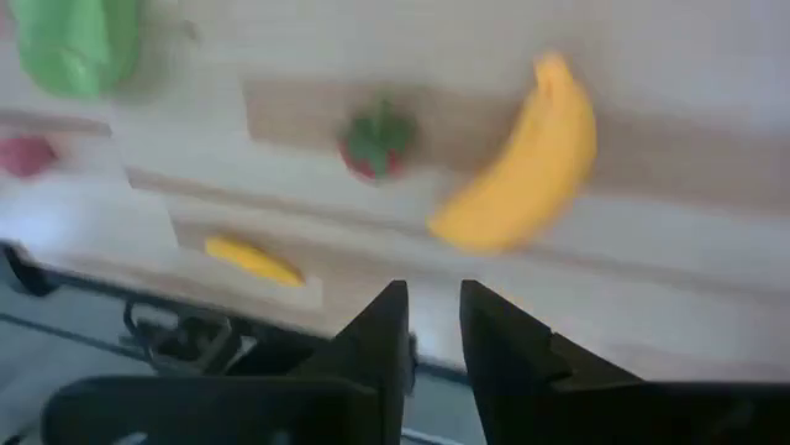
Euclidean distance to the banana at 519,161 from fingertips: 3.3 inches.
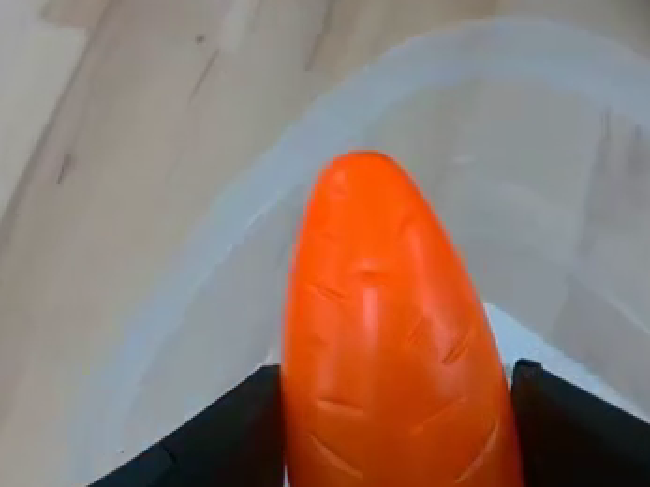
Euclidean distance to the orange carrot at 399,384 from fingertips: 1.1 inches.
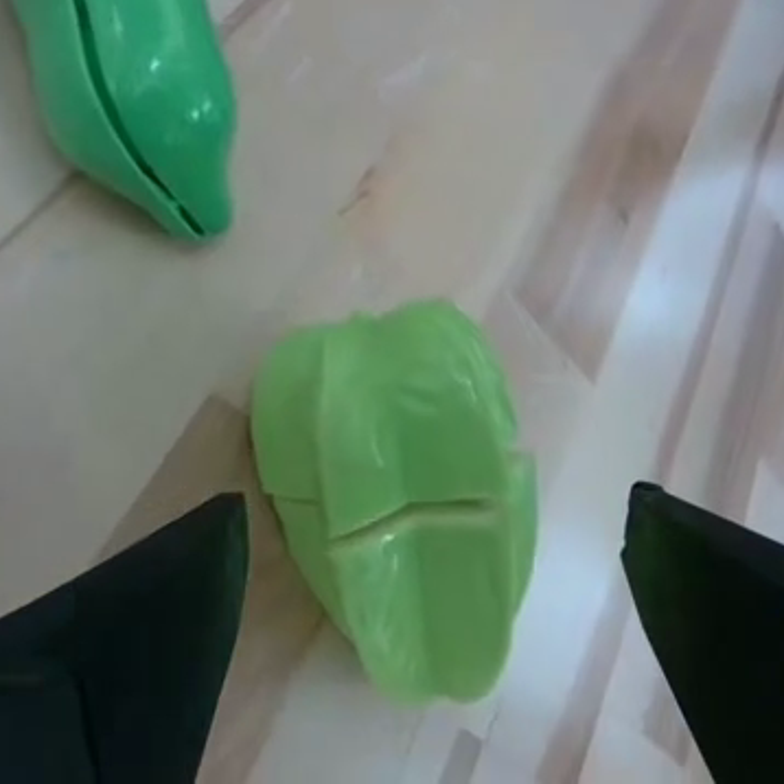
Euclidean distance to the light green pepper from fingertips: 0.2 inches.
